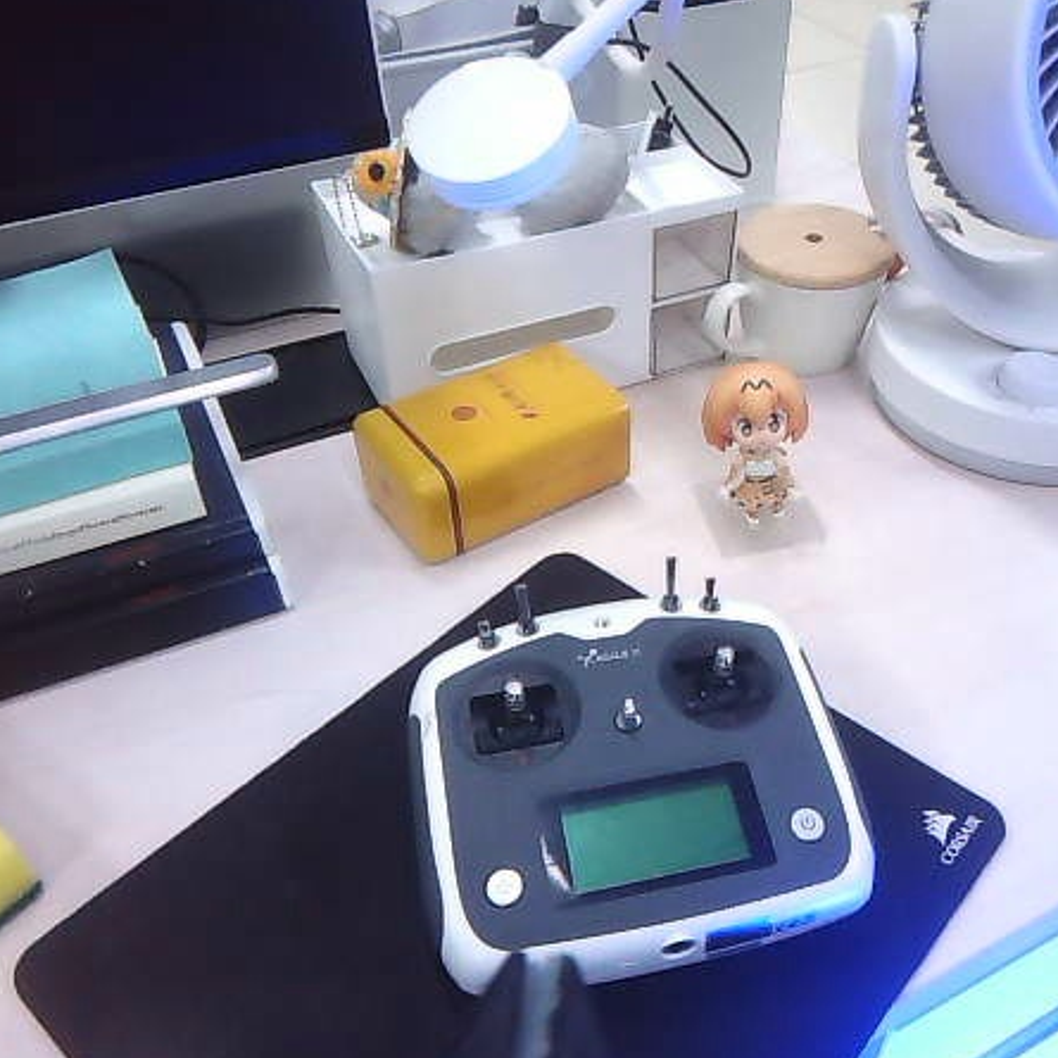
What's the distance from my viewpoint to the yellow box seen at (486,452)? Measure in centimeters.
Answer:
57.1 cm
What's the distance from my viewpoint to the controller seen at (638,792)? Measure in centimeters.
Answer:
42.4 cm
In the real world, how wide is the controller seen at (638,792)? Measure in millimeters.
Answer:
172 mm
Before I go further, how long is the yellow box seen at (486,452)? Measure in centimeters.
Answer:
15.0 cm
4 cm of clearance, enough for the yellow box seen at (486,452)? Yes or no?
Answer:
no
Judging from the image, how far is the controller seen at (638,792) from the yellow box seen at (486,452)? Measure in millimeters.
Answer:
223 mm
